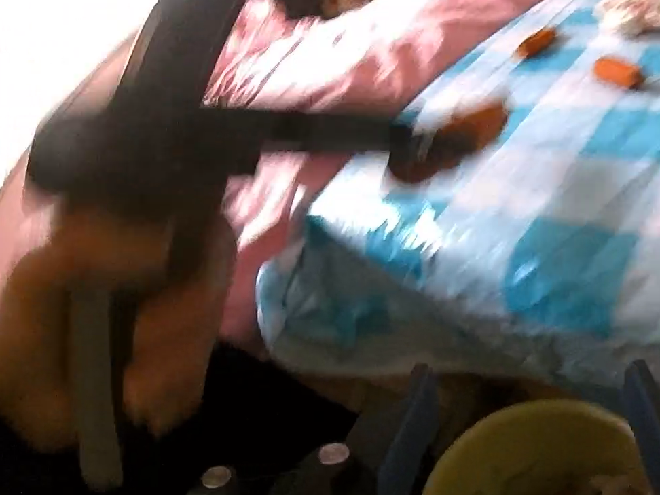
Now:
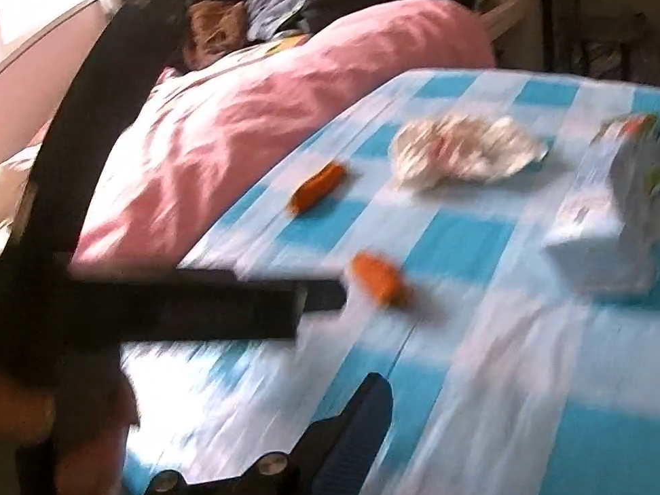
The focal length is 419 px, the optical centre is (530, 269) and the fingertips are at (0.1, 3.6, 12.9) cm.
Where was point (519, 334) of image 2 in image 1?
out of view
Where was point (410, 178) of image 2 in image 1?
[623, 25]
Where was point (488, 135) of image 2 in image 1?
out of view
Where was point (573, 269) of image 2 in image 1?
out of view
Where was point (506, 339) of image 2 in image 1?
out of view
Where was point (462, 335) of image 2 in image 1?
out of view
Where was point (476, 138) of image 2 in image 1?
out of view
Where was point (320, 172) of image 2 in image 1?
[536, 33]
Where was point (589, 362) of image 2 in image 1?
out of view
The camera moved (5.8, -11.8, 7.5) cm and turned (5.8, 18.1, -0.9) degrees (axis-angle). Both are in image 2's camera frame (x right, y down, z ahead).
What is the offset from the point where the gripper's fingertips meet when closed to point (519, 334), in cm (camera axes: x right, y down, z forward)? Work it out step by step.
Same point in image 1: out of view, so can't triangulate
Estimated depth ~ 20.0 cm
Right of the camera = (x - centre x) * depth / focal length = (519 - 530) * 20.0 / 419 = -0.5 cm
Down from the camera = (y - centre y) * depth / focal length = (334 - 269) * 20.0 / 419 = 3.1 cm
Offset = (right, down, depth) - fingertips = (-0.5, 3.1, 20.0) - (0.1, 3.6, 12.9) = (-0.6, -0.5, 7.1) cm
Is that point where the fingertips would close? no
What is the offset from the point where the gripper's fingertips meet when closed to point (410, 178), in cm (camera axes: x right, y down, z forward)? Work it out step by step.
Same point in image 1: (623, 25)
Lens distortion: too large to triangulate
Estimated depth ~ 26.7 cm
Right of the camera ~ -8.0 cm
Down from the camera ~ -6.0 cm
Offset = (right, down, depth) - fingertips = (-8.0, -6.0, 26.7) - (0.1, 3.6, 12.9) = (-8.1, -9.6, 13.8) cm
Is that point where the fingertips would close? no
